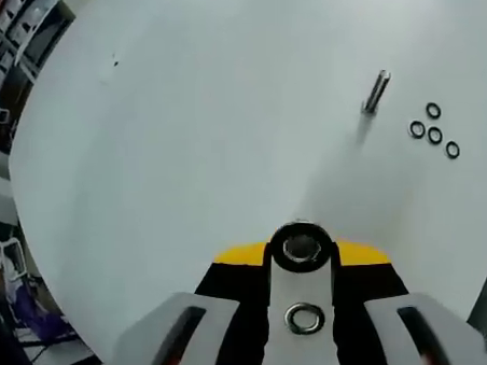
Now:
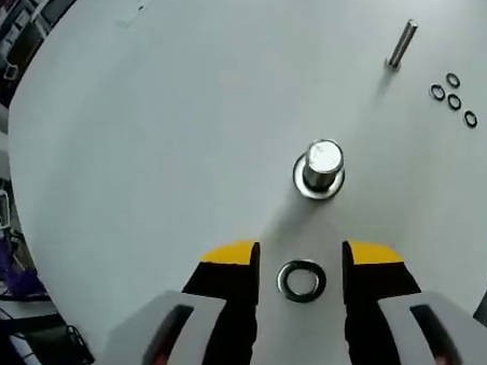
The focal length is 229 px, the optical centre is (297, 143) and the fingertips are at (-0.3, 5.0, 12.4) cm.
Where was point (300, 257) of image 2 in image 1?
[302, 300]
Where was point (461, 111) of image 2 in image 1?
[443, 143]
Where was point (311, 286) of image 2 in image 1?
[313, 323]
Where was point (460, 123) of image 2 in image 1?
[442, 156]
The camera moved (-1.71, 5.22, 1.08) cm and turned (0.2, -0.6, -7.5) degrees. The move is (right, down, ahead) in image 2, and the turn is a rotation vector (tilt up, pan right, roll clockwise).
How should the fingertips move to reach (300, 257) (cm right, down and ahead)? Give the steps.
Match in image 1: (302, 300)
Lens distortion: too large to triangulate
Depth ≈ 15.4 cm
Right of the camera ≈ 0.2 cm
Down from the camera ≈ 8.5 cm
Offset = (right, down, depth) − fingertips = (0.2, 8.5, 15.4) − (-0.3, 5.0, 12.4) = (0.5, 3.5, 3.0) cm
Would closing now pinch that exact spot? no
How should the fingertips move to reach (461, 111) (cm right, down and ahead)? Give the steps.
Match in image 1: (443, 143)
Lens distortion: too large to triangulate
Depth ≈ 18.7 cm
Right of the camera ≈ 16.7 cm
Down from the camera ≈ -3.2 cm
Offset = (right, down, depth) − fingertips = (16.7, -3.2, 18.7) − (-0.3, 5.0, 12.4) = (17.0, -8.2, 6.3) cm
Would closing now pinch that exact spot? no
